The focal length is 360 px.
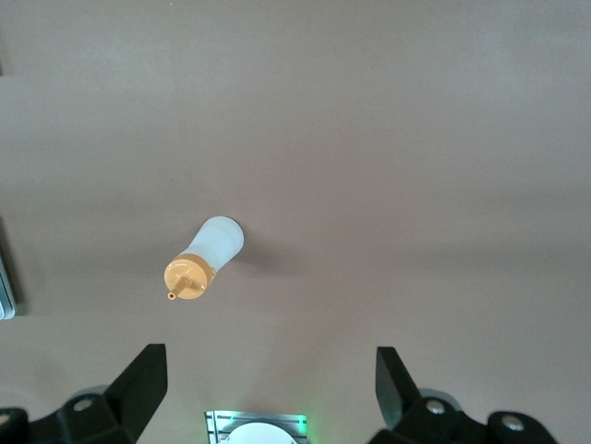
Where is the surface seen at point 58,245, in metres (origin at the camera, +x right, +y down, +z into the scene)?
(-0.410, 0.038, 0.607)

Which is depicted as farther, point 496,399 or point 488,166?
point 496,399

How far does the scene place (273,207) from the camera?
1.811ft

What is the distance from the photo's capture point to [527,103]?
47.6 cm

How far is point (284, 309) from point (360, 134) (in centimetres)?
30.8

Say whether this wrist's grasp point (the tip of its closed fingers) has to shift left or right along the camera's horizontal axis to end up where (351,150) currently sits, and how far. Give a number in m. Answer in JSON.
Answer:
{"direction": "right", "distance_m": 0.088}

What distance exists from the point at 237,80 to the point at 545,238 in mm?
506

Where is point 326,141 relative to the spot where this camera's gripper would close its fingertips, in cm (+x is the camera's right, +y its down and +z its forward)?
(5.2, -17.8, 35.1)

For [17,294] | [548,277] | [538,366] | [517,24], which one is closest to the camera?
[517,24]

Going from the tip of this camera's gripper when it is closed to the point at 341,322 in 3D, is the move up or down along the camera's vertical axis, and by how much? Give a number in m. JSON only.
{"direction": "down", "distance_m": 0.106}

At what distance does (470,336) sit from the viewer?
1.924 ft

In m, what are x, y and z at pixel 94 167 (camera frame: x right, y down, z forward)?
(-0.320, -0.088, 0.559)

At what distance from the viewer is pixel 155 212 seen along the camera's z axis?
0.572 meters

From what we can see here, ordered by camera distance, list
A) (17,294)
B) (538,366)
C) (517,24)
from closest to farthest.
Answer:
1. (517,24)
2. (538,366)
3. (17,294)

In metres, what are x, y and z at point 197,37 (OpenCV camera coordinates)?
(-0.139, -0.257, 0.489)

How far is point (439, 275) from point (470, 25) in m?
0.352

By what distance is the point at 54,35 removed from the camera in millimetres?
506

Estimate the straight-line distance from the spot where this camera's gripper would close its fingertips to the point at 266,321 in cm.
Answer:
46.5

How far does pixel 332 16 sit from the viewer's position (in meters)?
0.467

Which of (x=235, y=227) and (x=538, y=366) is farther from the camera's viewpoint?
(x=538, y=366)

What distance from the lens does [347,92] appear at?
49.3cm

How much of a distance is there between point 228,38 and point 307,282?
14.94 inches

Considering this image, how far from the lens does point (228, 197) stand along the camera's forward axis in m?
0.553

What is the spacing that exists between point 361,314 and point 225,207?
28.3 cm

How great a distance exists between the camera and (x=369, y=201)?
535 millimetres

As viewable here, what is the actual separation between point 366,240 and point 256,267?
0.182 m

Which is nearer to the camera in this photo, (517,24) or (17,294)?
(517,24)
